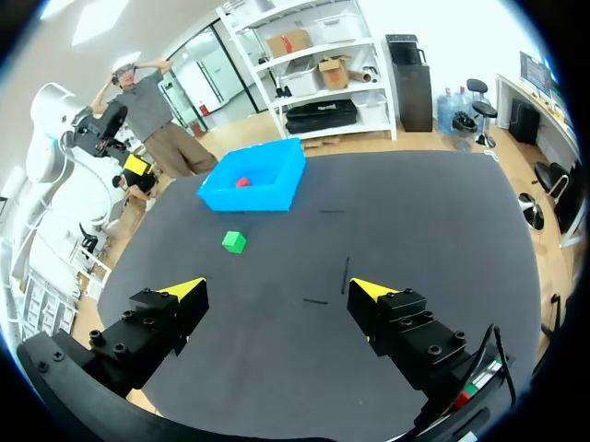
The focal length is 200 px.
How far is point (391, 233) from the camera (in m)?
0.272
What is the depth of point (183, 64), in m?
2.709
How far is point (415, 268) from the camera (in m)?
0.221
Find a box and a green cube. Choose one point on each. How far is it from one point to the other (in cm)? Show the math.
Box: pixel (269, 197), depth: about 36.7 cm
Green cube: pixel (232, 241), depth: about 35.1 cm
Difference in the image plane: about 10.7 cm
Depth difference = 36.7 - 35.1 = 1.6 cm
Total distance = sqrt(difference in the image plane^2 + depth difference^2) = sqrt(10.7^2 + 1.6^2) = 10.8 cm
